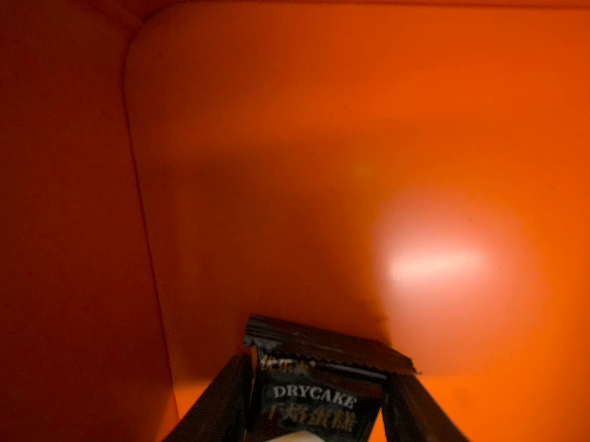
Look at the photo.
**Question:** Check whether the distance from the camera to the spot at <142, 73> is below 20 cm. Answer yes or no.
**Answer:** Yes.

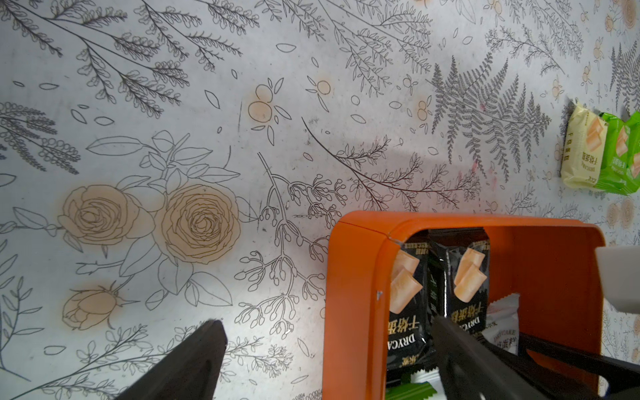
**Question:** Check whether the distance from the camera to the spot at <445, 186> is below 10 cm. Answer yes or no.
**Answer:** No.

